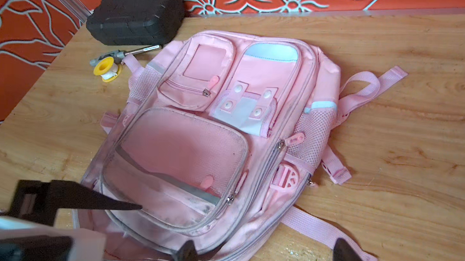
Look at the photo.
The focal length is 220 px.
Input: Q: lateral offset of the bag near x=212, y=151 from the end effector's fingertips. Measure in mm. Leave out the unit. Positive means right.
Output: -71
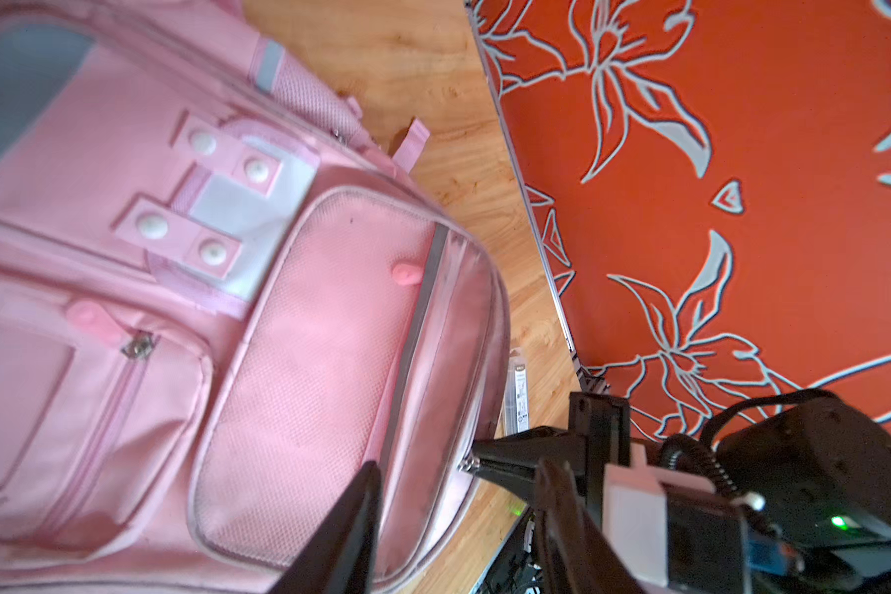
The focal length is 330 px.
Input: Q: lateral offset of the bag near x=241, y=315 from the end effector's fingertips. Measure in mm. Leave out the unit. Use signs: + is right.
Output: -133
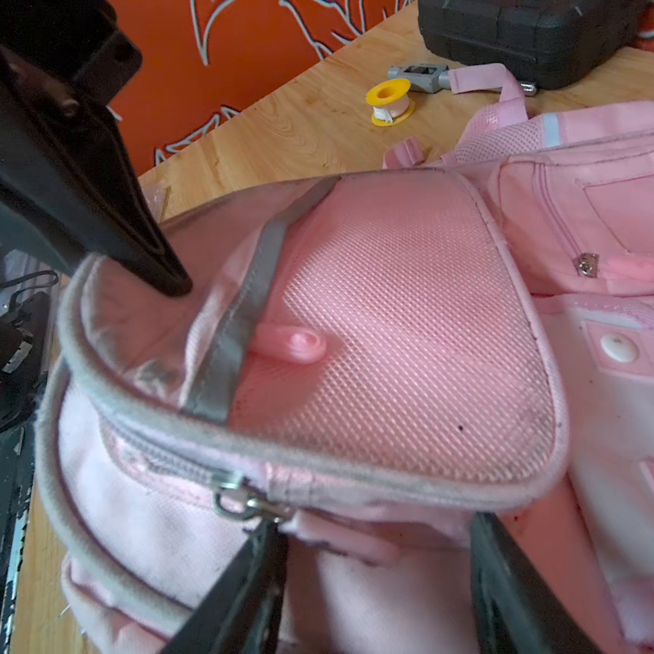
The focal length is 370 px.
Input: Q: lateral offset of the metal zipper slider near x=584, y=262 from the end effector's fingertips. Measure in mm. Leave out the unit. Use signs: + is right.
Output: 112
